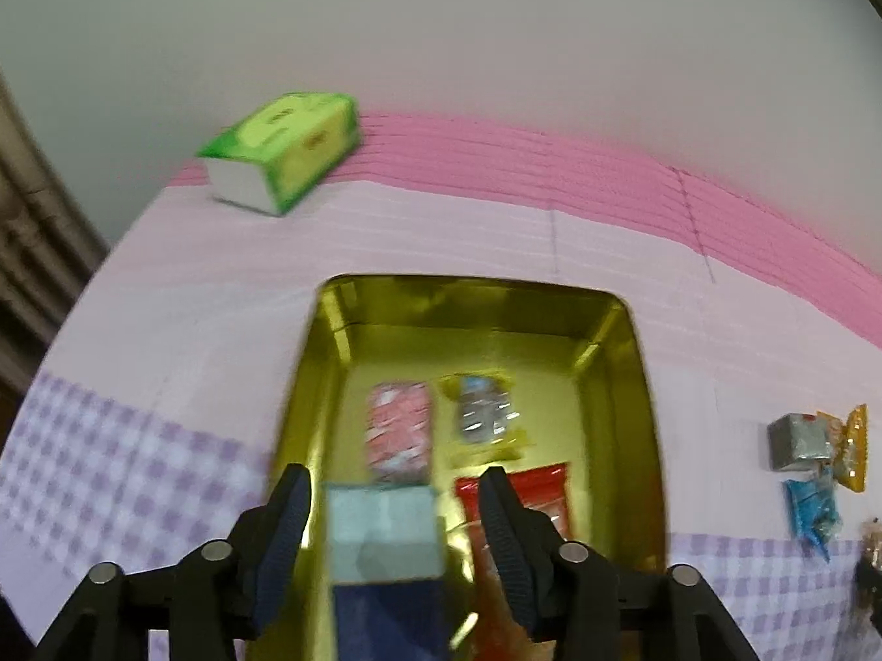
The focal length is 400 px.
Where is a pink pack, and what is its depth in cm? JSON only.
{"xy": [399, 434], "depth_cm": 19.3}
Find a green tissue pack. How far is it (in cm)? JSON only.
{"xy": [288, 148], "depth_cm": 28.6}
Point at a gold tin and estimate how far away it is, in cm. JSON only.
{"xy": [327, 352], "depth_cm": 22.5}
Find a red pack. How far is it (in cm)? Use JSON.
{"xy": [545, 499], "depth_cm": 18.4}
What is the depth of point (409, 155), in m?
0.353
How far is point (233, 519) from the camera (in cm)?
19.7
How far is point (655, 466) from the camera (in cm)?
15.2
